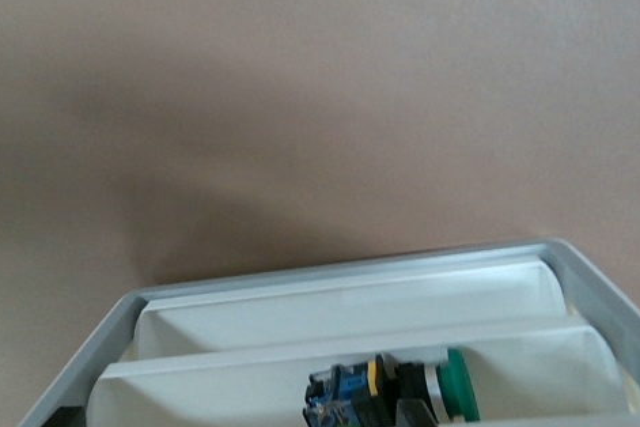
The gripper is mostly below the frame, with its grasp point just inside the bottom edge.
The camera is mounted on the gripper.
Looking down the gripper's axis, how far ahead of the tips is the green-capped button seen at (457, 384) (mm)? 65 mm.
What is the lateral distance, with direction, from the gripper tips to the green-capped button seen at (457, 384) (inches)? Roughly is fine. 3 in to the right.
